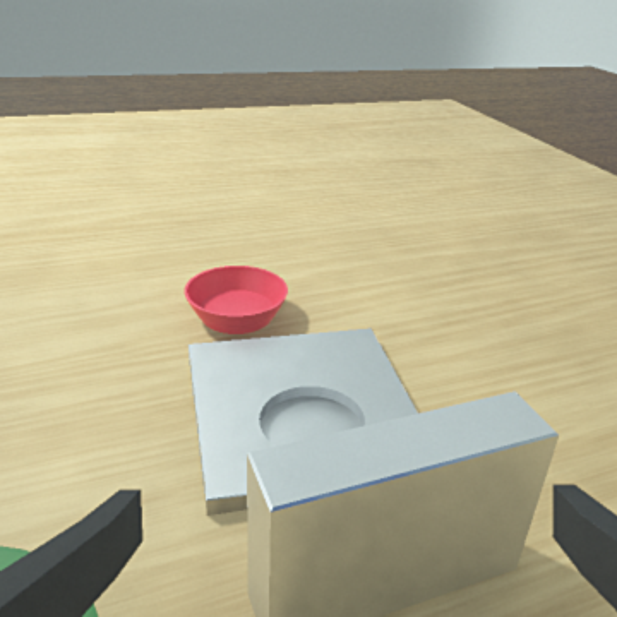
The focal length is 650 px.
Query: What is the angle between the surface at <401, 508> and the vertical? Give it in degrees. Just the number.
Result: 0
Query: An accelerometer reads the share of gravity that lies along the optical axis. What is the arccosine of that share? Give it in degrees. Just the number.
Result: 59
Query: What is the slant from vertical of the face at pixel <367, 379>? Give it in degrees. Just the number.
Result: 90
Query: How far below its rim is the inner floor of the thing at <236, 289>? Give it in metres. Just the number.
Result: 0.013
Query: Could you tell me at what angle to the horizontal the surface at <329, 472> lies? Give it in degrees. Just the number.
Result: 0
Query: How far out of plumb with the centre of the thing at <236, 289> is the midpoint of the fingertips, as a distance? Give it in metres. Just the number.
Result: 0.219
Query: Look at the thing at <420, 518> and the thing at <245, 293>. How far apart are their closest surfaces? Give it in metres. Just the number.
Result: 0.148
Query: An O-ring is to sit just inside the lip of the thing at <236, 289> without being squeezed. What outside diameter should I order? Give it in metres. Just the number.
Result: 0.055
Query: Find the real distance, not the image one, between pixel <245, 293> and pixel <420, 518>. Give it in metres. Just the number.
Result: 0.218
